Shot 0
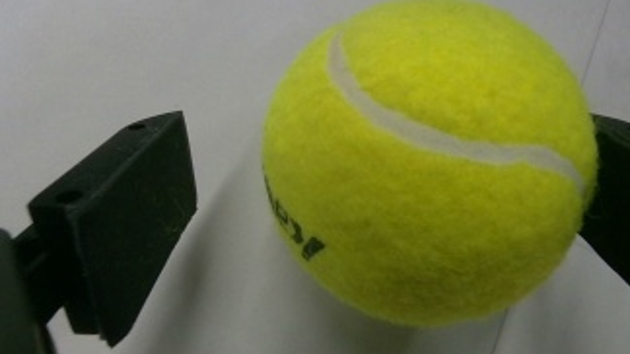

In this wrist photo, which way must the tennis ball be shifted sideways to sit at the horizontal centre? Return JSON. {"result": "left"}
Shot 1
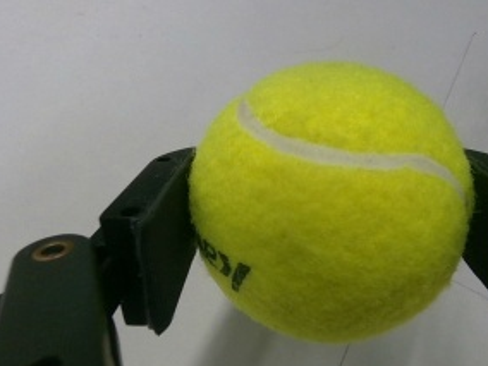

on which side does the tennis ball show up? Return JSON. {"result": "right"}
